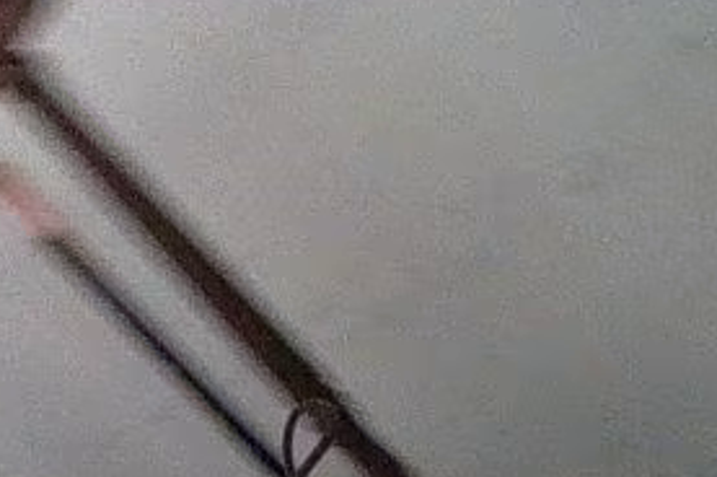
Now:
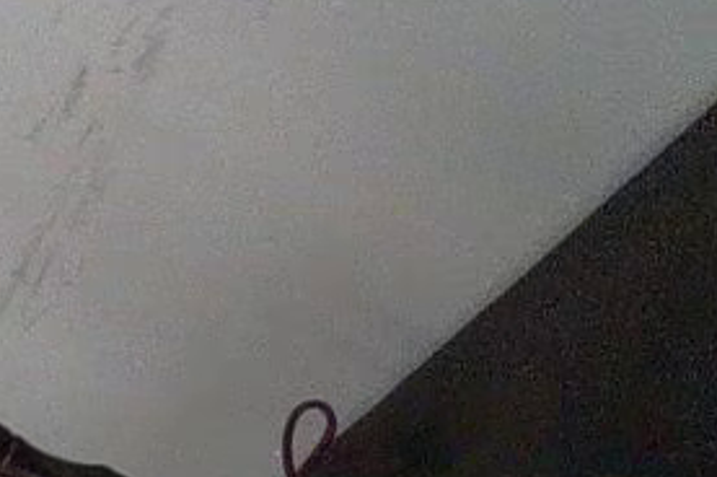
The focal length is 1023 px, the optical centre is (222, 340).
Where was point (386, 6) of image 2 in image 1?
out of view
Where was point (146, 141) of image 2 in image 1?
[553, 248]
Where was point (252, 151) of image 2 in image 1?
[650, 286]
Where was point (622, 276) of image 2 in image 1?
out of view
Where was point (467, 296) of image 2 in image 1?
out of view
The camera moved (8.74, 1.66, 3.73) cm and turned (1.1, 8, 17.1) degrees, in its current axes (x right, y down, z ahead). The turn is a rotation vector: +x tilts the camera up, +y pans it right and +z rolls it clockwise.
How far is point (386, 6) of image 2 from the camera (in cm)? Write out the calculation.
Match in image 1: out of view, so can't triangulate
Depth by eye ~ 33.6 cm
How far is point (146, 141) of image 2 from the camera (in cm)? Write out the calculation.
Match in image 1: (553, 248)
Lens distortion: small
Corrected for the turn = (553, 248) rotated by (-1.1, -8, -17.1) degrees = (366, 201)
Shift in x = 366 - 146 = 220 px
Pixels from centre = 366 - 222 = 144 px
Depth = (focal length * move right - pixels from centre * move ahead) / shift = (1023 * 8.74 - 144 * 3.73) / 220 = (8941.02 - 537.12) / 220 = 8403.9 / 220 = 38.2 cm
